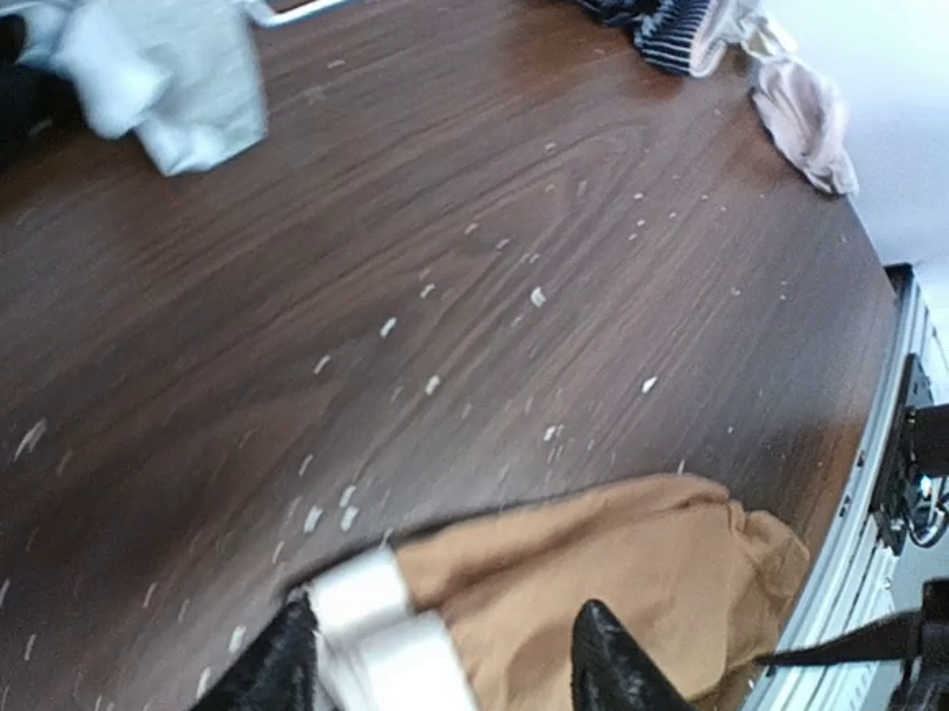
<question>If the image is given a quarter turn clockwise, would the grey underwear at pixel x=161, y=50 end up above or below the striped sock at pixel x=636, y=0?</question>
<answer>Above.</answer>
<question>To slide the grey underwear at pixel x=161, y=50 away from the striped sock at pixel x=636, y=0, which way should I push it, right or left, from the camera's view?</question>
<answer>Left.</answer>
